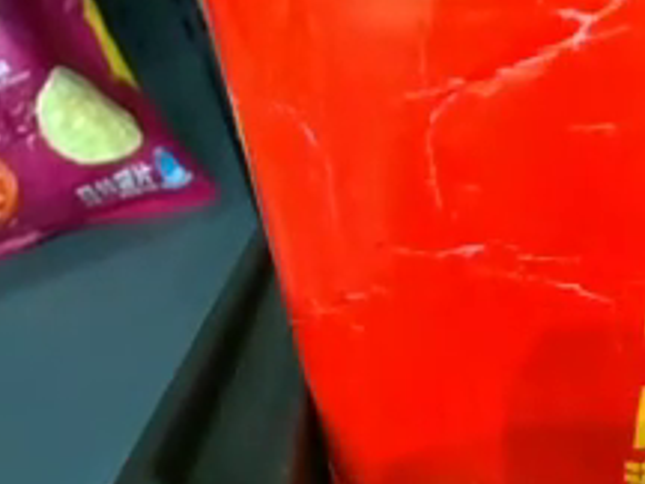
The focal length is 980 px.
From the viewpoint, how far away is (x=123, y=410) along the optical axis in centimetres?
44.4

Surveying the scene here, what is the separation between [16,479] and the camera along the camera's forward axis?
0.434 meters

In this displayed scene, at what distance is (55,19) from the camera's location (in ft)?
1.677

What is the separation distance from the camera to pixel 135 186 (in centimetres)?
51.7
